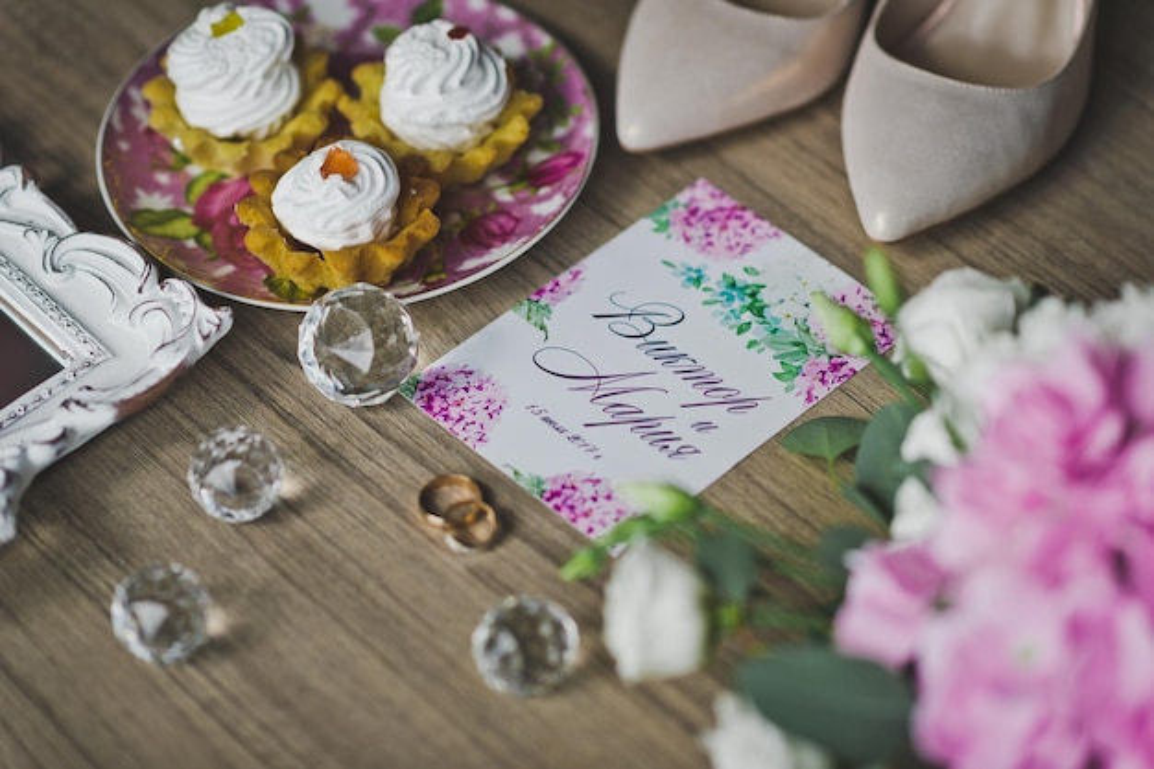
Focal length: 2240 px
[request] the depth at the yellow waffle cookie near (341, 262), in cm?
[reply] 66.2 centimeters
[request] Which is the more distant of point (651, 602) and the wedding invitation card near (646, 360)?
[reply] the wedding invitation card near (646, 360)
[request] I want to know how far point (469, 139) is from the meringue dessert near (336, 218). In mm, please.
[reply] 65 millimeters
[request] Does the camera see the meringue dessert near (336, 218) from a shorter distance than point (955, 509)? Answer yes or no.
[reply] no
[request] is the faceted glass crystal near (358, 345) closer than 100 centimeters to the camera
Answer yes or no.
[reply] yes
